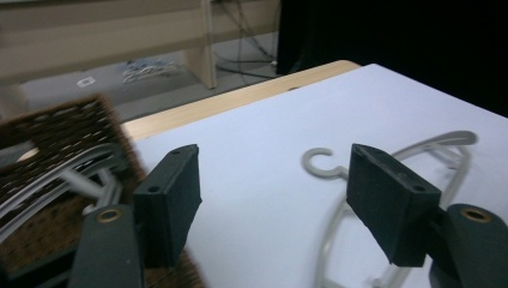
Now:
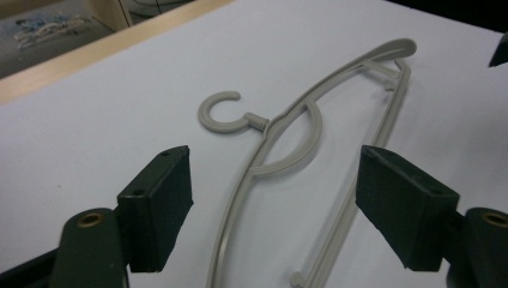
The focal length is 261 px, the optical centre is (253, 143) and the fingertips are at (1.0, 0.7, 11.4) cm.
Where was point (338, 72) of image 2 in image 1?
[409, 148]
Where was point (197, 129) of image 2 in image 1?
[300, 171]
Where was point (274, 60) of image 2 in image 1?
[359, 131]
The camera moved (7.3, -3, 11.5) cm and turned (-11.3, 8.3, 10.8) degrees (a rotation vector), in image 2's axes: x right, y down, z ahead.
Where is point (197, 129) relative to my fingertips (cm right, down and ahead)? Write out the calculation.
Match in image 1: (300, 171)
Lens distortion: small
Without the rotation = (300, 171) rotated by (11.3, -8.3, -10.8) degrees = (261, 114)
Parallax in x = 261 − 197 = 64 px
Pixels from centre = 261 − 253 = 8 px
Depth = (focal length × move right − pixels from centre × move ahead) ÷ parallax = (261 × 7.3 − 8 × 11.5) ÷ 64 = (1905.3 − 92) ÷ 64 = 1813.3 ÷ 64 = 28.3 cm
Right of the camera = (x − centre x) × depth ÷ focal length = (197 − 253) × 28.3 ÷ 261 = -6.1 cm
Down from the camera = (y − centre y) × depth ÷ focal length = (129 − 143) × 28.3 ÷ 261 = -1.5 cm
Offset = (right, down, depth) − fingertips = (-6.1, -1.5, 28.3) − (1.0, 0.7, 11.4) = (-7.1, -2.2, 16.9) cm
Would the fingertips close on that exact spot? no
